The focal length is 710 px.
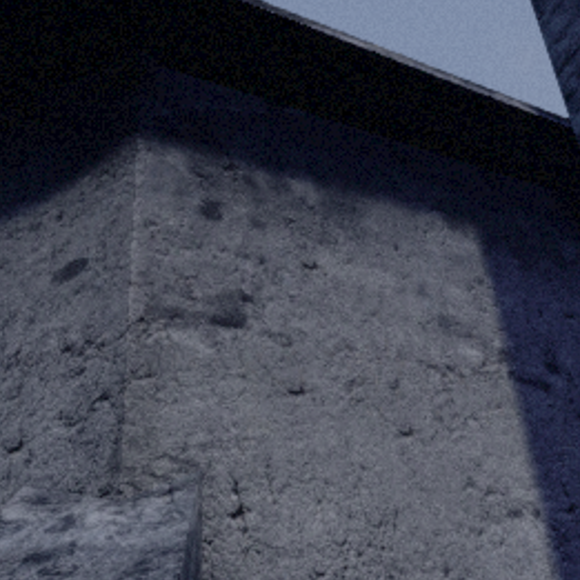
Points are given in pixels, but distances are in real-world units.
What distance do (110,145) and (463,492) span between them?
2.41 m

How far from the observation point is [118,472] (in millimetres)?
2850

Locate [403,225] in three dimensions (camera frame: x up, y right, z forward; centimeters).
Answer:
(37, 68, 414)

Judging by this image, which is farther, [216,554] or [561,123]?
[561,123]

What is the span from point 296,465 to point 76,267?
1336mm

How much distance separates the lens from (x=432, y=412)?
351 centimetres

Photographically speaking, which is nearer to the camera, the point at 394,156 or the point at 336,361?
the point at 336,361

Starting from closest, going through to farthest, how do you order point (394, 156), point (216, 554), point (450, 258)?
1. point (216, 554)
2. point (450, 258)
3. point (394, 156)

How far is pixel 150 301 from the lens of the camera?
3.28 metres

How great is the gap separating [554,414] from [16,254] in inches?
113

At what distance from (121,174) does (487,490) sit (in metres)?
2.33

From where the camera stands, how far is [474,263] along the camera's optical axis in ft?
13.8

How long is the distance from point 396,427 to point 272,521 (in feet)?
2.57

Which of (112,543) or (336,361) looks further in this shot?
(336,361)

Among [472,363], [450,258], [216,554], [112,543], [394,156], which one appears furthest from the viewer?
[394,156]

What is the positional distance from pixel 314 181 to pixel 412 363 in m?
1.17

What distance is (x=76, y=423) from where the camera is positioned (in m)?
3.07

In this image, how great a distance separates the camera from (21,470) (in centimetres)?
310

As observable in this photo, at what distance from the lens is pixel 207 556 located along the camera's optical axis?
2777mm

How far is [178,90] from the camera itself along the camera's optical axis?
402cm

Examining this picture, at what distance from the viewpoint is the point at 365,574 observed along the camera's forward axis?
2.94 metres

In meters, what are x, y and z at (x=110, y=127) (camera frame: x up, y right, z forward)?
(0.79, -0.83, 3.88)

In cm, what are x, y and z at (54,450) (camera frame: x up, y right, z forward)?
(-64, -88, 306)
